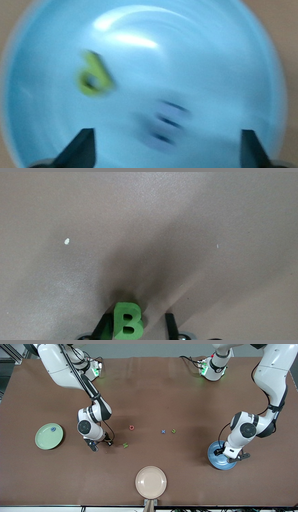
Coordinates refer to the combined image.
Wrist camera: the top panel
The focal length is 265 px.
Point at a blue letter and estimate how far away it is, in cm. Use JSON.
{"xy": [166, 121], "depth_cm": 20.4}
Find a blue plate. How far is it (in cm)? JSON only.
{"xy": [236, 36], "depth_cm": 19.3}
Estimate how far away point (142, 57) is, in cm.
20.5
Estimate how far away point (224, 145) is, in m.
0.200
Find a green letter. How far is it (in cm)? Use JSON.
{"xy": [93, 76], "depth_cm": 20.4}
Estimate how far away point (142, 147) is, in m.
0.205
